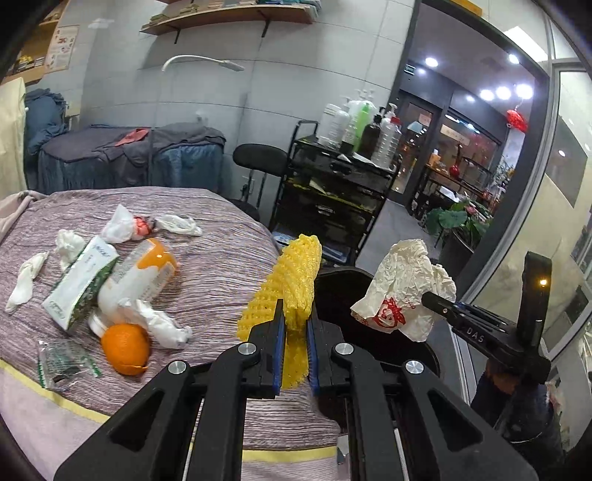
Query: What is the distance between the camera and point 431,170?
A. 1992 millimetres B. 3402 millimetres
Result: B.
Query: I want to know how far point 182,201 is from the bed at 206,266.
A. 183 millimetres B. 315 millimetres C. 62 millimetres D. 106 millimetres
Result: A.
Query: depth from camera for the bed at 206,266
A. 126 millimetres B. 275 millimetres C. 598 millimetres
Result: B.
